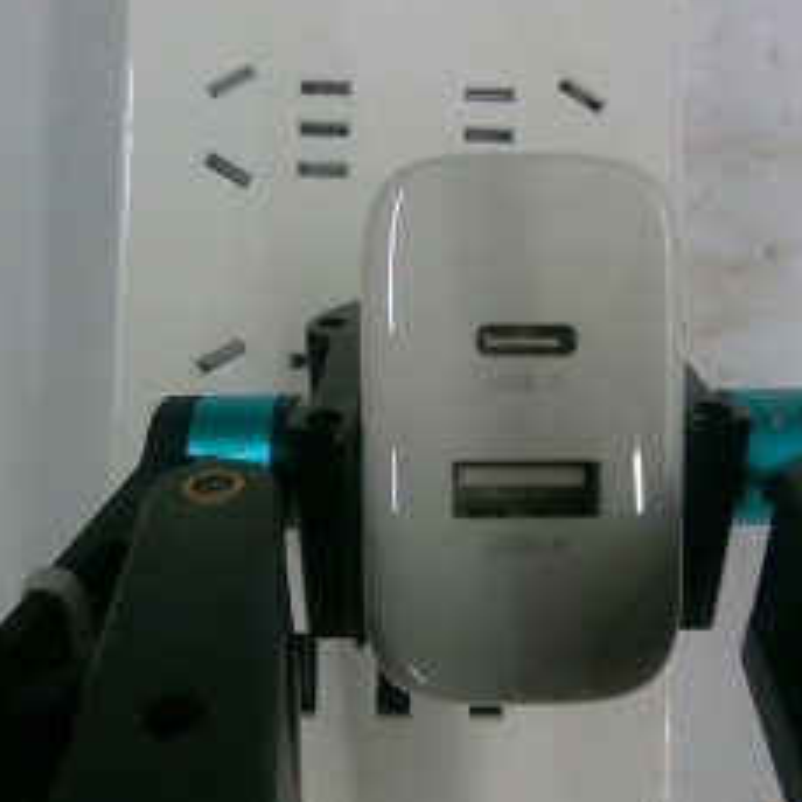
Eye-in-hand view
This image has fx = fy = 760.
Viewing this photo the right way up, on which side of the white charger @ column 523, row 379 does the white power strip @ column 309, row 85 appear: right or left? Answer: left
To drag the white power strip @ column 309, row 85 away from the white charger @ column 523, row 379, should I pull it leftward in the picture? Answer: yes
